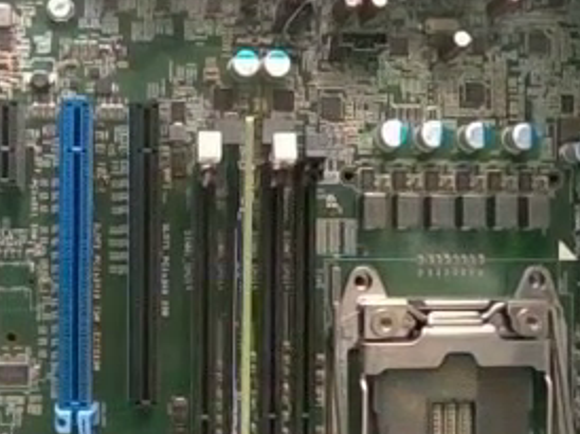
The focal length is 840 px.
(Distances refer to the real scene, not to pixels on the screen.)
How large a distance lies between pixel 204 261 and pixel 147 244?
0.059ft

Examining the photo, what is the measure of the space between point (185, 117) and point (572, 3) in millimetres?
130

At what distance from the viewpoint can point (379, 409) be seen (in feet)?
0.846

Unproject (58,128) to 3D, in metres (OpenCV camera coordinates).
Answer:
(-0.069, -0.026, 0.244)

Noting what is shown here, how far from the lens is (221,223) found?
0.824ft

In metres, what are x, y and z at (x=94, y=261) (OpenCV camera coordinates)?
(-0.059, 0.013, 0.245)

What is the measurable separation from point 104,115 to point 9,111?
0.028 meters

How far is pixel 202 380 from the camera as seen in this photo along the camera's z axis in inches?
9.81

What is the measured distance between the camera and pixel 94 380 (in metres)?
0.245

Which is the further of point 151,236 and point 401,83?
point 401,83

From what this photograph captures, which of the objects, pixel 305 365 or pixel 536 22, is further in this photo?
pixel 536 22

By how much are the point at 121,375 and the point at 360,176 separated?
0.312ft

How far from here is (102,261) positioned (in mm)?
246

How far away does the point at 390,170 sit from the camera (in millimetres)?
264

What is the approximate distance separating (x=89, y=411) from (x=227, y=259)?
6.0 cm

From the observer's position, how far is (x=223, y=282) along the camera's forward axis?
0.251 metres

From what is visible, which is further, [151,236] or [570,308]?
[570,308]

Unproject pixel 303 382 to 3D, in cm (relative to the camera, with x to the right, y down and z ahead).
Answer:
(0.4, 5.0, 25.4)

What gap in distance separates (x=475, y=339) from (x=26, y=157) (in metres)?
0.147

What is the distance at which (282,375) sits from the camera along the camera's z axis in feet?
0.829

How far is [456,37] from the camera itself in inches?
10.14
